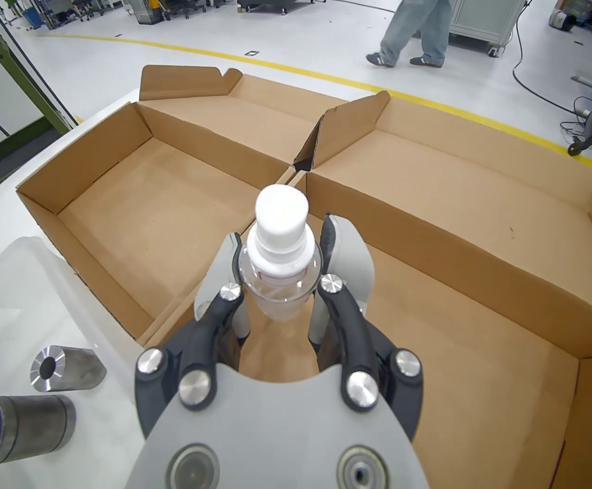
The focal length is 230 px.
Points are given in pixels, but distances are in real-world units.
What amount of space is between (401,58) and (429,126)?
2.032m

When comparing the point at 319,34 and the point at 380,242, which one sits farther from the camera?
the point at 319,34

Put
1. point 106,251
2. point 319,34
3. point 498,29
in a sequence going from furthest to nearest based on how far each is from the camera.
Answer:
1. point 319,34
2. point 498,29
3. point 106,251

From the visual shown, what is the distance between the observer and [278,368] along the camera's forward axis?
207mm

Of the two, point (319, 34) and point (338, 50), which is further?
point (319, 34)

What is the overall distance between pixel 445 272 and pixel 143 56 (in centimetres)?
334.6

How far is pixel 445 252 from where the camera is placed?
205mm

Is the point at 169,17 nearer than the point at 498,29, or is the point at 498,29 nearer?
the point at 498,29

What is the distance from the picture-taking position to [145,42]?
239.3cm

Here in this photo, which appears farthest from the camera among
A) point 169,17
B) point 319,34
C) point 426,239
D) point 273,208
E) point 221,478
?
point 169,17

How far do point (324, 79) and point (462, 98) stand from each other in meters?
0.963

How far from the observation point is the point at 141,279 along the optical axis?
0.254 meters

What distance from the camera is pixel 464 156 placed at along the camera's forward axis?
0.316m

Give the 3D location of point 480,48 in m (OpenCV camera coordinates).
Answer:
(1.617, -1.705, 1.746)

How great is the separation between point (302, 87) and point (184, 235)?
1758mm

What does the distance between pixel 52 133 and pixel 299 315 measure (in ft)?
3.999

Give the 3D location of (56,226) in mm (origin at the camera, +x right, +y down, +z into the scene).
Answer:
(-316, -23, 266)

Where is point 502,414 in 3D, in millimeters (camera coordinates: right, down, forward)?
(175, 144, 180)

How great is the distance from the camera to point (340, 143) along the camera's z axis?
0.259 m

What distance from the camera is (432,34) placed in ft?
4.650

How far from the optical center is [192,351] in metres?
0.067

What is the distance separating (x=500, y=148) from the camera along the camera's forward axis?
0.986 ft
